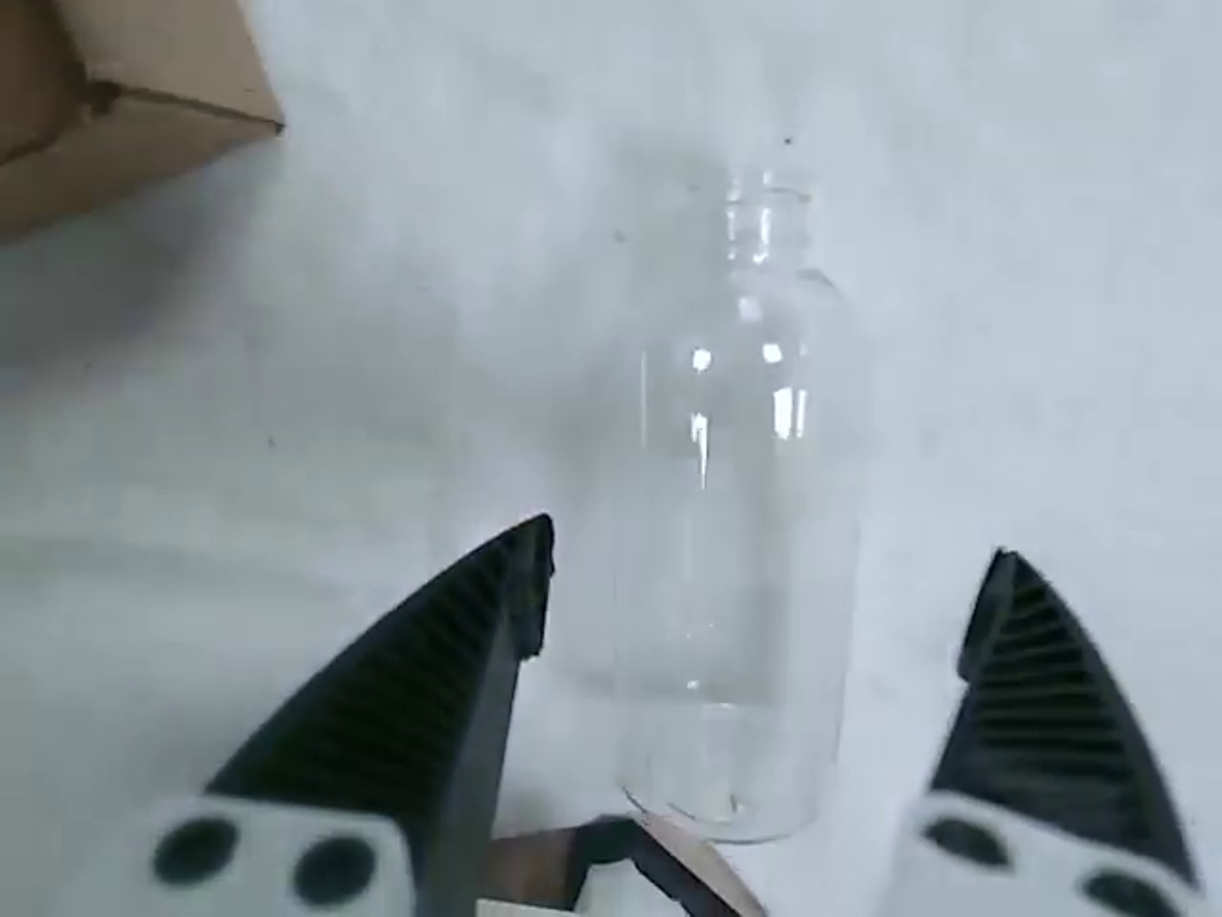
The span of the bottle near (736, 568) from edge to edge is 1.9 inches.
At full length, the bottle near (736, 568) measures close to 5.5 inches.
